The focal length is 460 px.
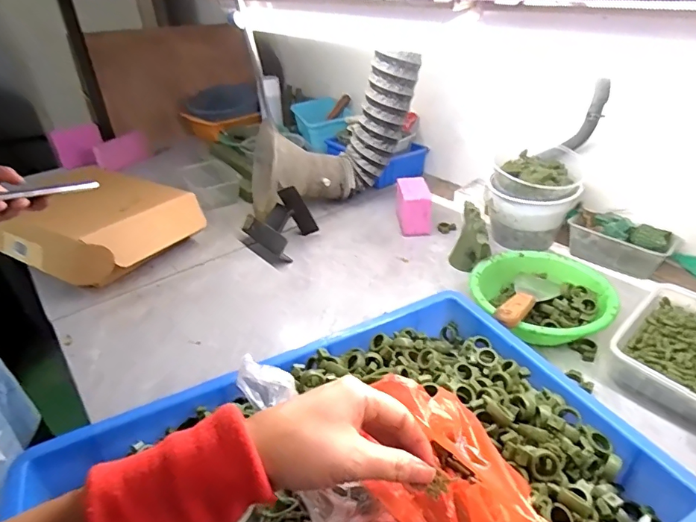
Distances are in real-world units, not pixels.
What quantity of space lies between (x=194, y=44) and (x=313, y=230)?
829 millimetres

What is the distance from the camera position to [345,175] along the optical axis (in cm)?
103.3

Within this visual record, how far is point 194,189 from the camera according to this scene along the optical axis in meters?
1.149

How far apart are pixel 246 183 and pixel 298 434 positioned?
922 mm

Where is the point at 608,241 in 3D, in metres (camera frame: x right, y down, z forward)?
(0.463, -0.034, 0.822)

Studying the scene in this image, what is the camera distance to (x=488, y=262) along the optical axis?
769mm

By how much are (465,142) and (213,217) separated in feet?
2.161

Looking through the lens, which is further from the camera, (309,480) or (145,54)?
(145,54)

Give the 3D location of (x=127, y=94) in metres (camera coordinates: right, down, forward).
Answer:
(-0.654, -0.494, 1.369)

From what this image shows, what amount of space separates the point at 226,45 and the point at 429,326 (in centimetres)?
124.1

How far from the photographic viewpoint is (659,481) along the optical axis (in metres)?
0.448

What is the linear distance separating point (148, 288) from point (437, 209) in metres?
0.607

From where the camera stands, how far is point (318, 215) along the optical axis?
1.055m

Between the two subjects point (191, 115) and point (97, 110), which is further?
point (97, 110)

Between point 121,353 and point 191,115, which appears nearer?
point 121,353

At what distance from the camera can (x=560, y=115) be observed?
1.031 metres

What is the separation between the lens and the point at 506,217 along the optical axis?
847 millimetres

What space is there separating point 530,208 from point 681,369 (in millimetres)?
339

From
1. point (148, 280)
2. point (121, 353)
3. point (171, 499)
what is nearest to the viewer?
point (171, 499)

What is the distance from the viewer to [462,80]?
113.5 cm

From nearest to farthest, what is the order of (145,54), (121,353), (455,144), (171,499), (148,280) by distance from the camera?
(171,499), (121,353), (148,280), (455,144), (145,54)

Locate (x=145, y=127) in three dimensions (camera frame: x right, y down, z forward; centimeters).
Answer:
(-65.2, -43.0, 148.5)

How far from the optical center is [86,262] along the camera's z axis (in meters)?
0.828
